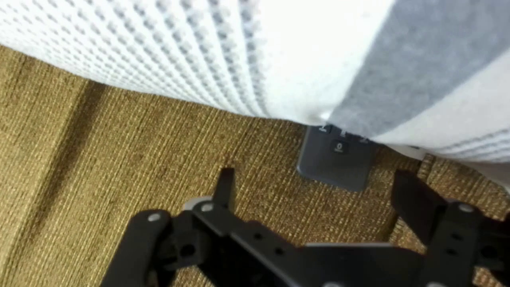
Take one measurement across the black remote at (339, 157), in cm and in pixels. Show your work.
Real span ≈ 4.5 cm
Endpoints: (301, 146), (371, 167)
Span in pixels = √((371 - 301)² + (167 - 146)²) = 73 px
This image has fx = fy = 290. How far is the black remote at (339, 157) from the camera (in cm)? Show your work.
Depth = focal length · real span / span in pixels = 290 · 4.5 / 73 = 17.9 cm
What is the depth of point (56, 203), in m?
0.23
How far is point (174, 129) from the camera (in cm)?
21.1
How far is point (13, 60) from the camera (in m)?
0.23
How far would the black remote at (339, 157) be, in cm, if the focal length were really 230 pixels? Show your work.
Depth = focal length · real span / span in pixels = 230 · 4.5 / 73 = 14.2 cm
